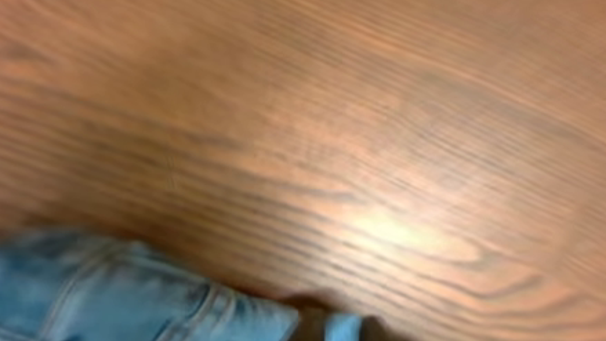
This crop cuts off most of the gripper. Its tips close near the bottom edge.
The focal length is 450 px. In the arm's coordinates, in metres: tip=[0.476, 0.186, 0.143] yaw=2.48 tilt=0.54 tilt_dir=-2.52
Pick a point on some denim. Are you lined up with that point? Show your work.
Denim: at (80, 333)
Spot straight below the gripper: (295, 252)
Gap right in the image: about -0.097 m
Gap up in the image: about -0.033 m
Image right, in the arm's axes = (cos(yaw), sin(yaw)) = (cos(2.48), sin(2.48)) = (-0.789, 0.614)
Image up, in the arm's axes = (-sin(yaw), cos(yaw)) = (-0.614, -0.789)
Move = gap right * image right + gap up * image up = -0.097 * (-0.789, 0.614) + (-0.033) * (-0.614, -0.789) = (0.097, -0.034) m
Target = tip + move = (0.476, 0.186) + (0.097, -0.034) = (0.573, 0.152) m
Distance to move = sqrt(0.097^2 + (-0.034)^2) = 0.103 m
Lined up (within 0.02 m)? 0.103 >= 0.02, so no
